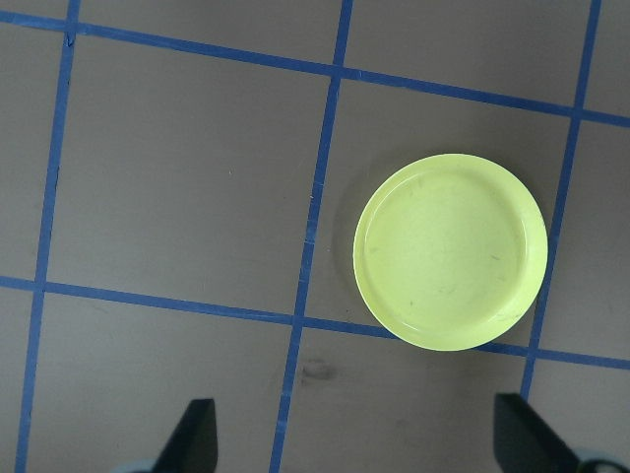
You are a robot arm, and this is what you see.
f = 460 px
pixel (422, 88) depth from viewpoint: 42.5 cm
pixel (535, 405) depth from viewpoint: 46.0 cm
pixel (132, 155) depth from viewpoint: 41.6 cm
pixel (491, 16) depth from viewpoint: 42.2 cm
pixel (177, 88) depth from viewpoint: 41.3 cm
